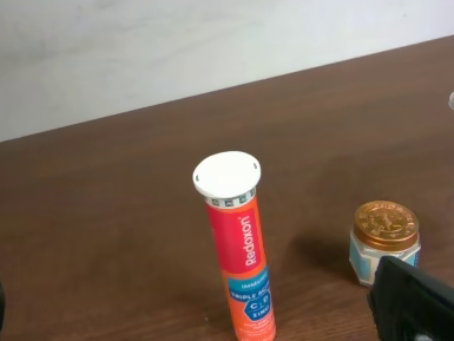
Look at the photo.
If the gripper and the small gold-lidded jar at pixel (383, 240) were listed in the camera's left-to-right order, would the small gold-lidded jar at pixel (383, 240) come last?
Yes.
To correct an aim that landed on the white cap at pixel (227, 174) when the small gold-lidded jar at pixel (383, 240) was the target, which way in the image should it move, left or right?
Right.
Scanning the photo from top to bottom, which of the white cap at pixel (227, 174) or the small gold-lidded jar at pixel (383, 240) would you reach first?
The white cap.
